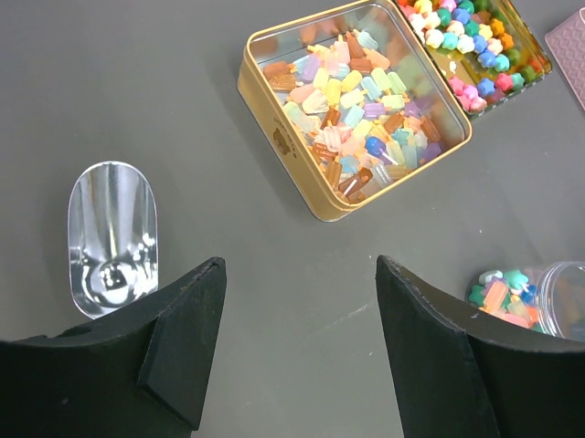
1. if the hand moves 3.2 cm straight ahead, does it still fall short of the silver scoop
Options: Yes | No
Yes
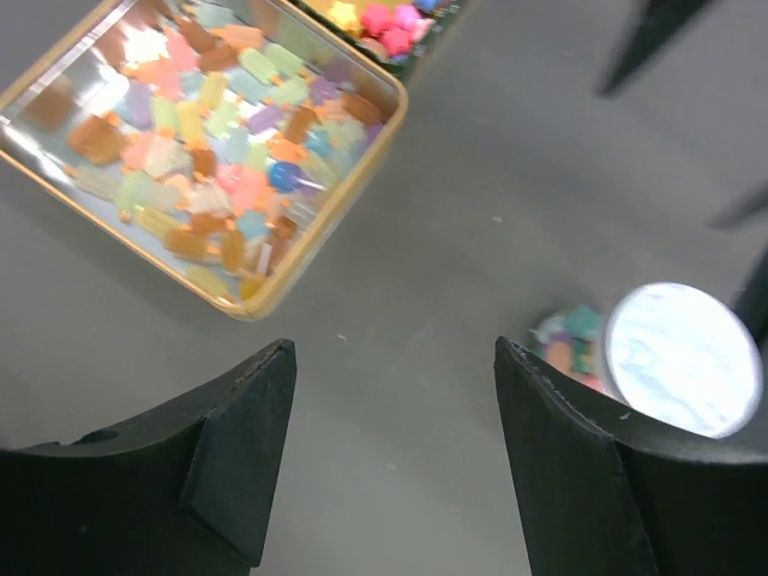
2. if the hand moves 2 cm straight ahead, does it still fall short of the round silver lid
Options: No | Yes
Yes
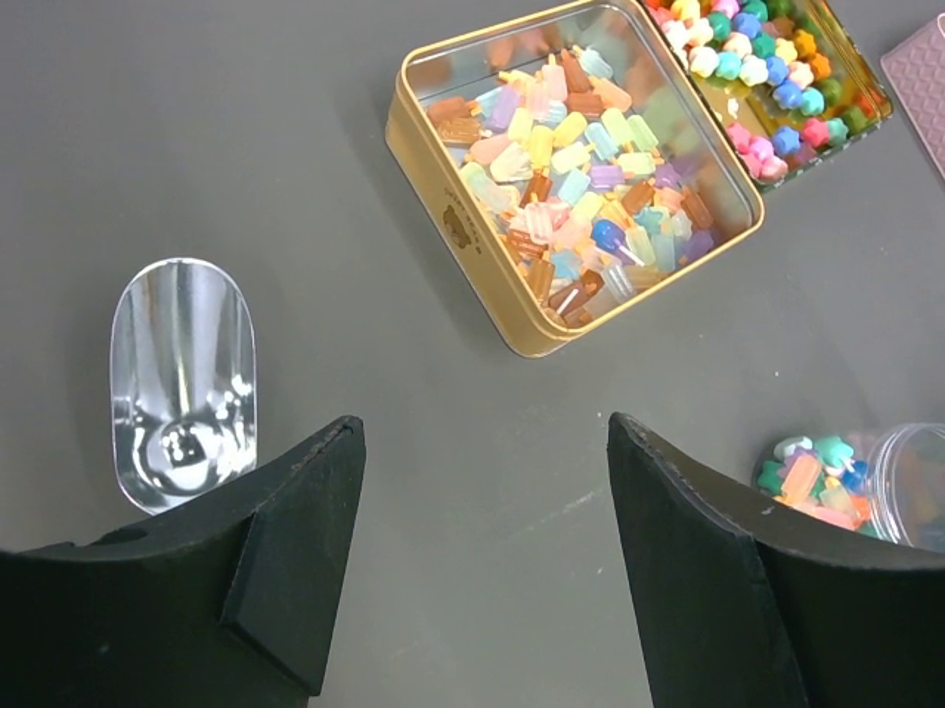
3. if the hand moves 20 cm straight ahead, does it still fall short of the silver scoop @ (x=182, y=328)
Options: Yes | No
No
